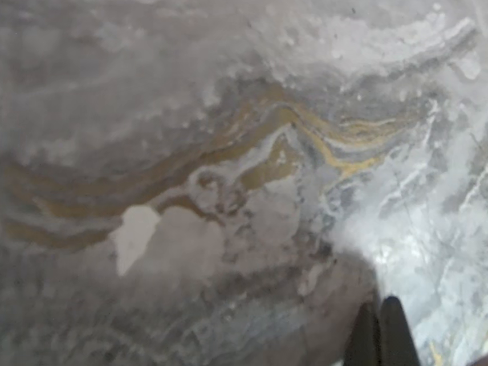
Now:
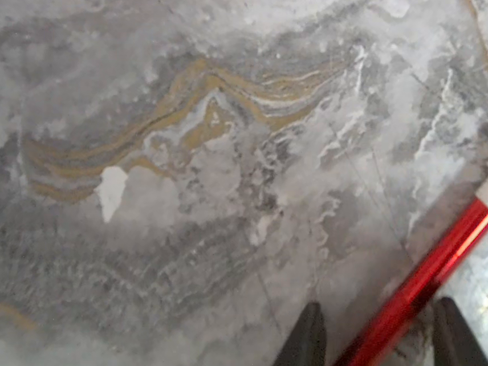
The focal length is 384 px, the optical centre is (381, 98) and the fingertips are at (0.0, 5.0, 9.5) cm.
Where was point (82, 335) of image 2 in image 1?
out of view
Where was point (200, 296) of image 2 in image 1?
[232, 355]
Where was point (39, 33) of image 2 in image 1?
[49, 13]
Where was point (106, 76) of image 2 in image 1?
[148, 90]
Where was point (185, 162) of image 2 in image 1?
[238, 204]
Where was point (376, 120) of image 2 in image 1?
[435, 173]
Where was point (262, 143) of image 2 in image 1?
[328, 188]
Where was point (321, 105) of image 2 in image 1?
[391, 154]
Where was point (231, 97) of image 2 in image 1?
[303, 135]
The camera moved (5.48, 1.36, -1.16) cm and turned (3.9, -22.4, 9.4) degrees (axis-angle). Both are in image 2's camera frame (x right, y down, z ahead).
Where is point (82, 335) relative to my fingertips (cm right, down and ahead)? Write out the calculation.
Match in image 1: out of view, so can't triangulate
Depth: about 9.4 cm
Right of the camera: about -7.3 cm
Down from the camera: about 5.5 cm
From the fingertips = (right, down, depth) - fingertips = (-7.3, 5.5, 9.4) - (0.0, 5.0, 9.5) = (-7.3, 0.5, -0.1) cm
Is that point where the fingertips would close? no
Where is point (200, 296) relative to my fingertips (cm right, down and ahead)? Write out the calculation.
Match in image 1: (232, 355)
Lens distortion: small
Corrected for the turn = (232, 355) rotated by (-3.9, 22.4, -9.4) degrees = (430, 389)
Shift in x = 430 - 200 = 230 px
Pixels from centre = 430 - 381 = 49 px
Depth = (focal length * move right - pixels from centre * move ahead) / shift = (384 * 5.48 - 49 * (-1.16)) / 230 = (2104.32 - (-56.84)) / 230 = 2161.16 / 230 = 9.4 cm
Right of the camera: about -4.4 cm
Down from the camera: about 4.5 cm
From the fingertips = (right, down, depth) - fingertips = (-4.4, 4.5, 9.4) - (0.0, 5.0, 9.5) = (-4.4, -0.5, -0.1) cm
Is that point where the fingertips would close? maybe
